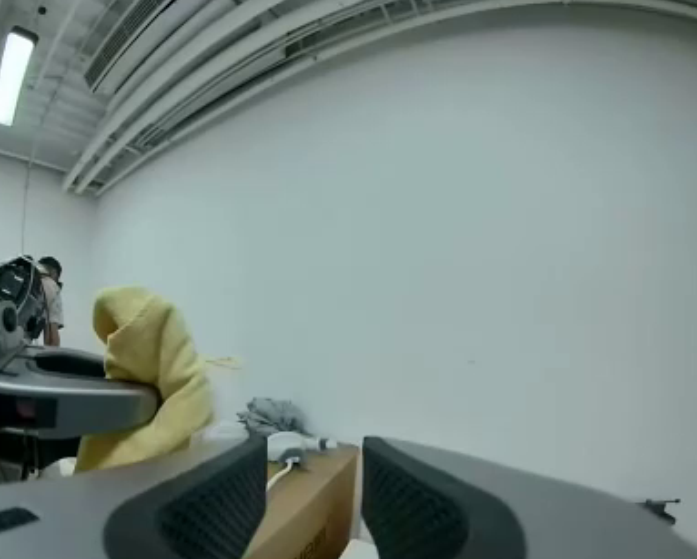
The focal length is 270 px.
How far does the spot at (124,479) sit from the spot at (286,445)? No need to be exact. Use a full sentence. Answer: Taking depth into account, the spot at (286,445) and the spot at (124,479) are 0.99 m apart.
Which object lies further away from the lens, the spot at (162,341) or the spot at (124,479)? Use a full sentence. Answer: In this photo, of the spot at (162,341) and the spot at (124,479), the more distant one is the spot at (162,341).
how far away is the spot at (368,354) from the camera in this shot
No need to be exact. Use a full sentence. Answer: Along the camera's viewing axis, the spot at (368,354) is 1.09 m out.
Depth reading at the spot at (257,137)? No need to be exact. Use a full sentence. Answer: In camera coordinates, the spot at (257,137) has a depth of 1.51 m.
What's the distance to the spot at (228,417) from the camera position? No need to be exact. Use a full sentence. Answer: The camera is separated from the spot at (228,417) by 1.35 m.
Please tell me whether the spot at (286,445) or the spot at (80,372) is farther from the camera. Use a full sentence. Answer: Looking at the spot at (286,445) and the spot at (80,372), the one further back is the spot at (286,445).
